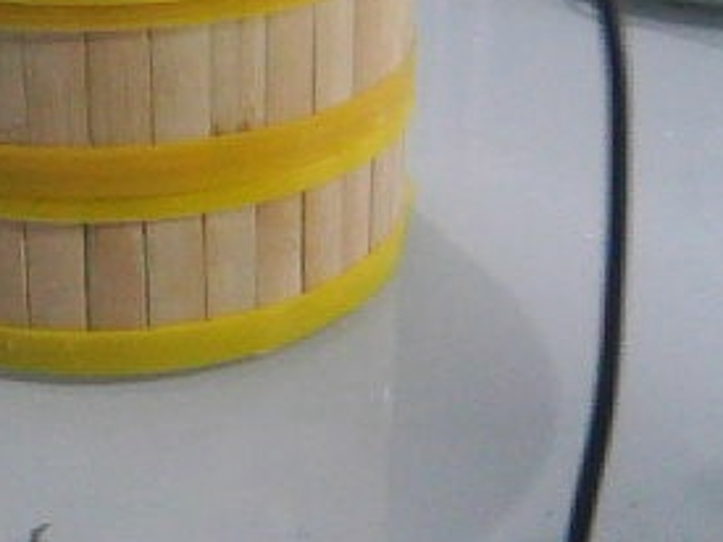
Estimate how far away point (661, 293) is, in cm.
45.3
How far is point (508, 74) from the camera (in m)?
0.639
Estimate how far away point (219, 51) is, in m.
0.370
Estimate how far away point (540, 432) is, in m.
0.381
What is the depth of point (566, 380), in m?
0.406
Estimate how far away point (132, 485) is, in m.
0.362
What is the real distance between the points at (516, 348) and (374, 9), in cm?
12.0
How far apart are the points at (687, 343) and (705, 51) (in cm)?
30.0
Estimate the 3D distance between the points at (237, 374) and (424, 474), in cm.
7.1
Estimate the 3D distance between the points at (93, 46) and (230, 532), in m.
0.137
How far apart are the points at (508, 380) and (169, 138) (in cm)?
13.4
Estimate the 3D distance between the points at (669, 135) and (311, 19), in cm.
26.1
